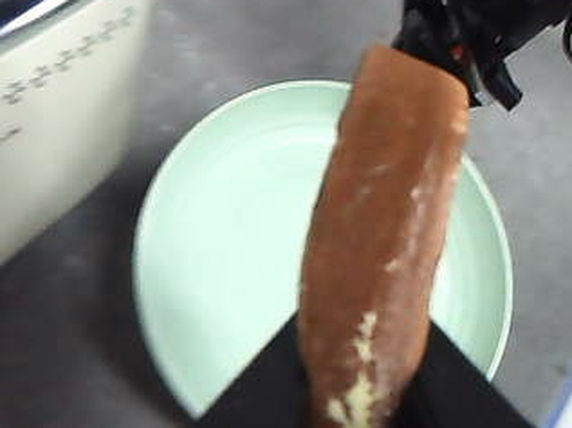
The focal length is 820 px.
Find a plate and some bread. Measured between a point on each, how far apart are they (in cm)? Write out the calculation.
Plate: at (222, 250), depth: about 47.1 cm
Bread: at (374, 232), depth: about 9.4 cm
Difference in the image plane: about 10.1 cm
Depth difference = 47.1 - 9.4 = 37.7 cm
Distance = sqrt(difference in the image plane^2 + depth difference^2) = sqrt(10.1^2 + 37.7^2) = 39.0 cm
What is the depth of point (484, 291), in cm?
46.9
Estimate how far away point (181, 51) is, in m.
0.586
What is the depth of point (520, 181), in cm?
60.2
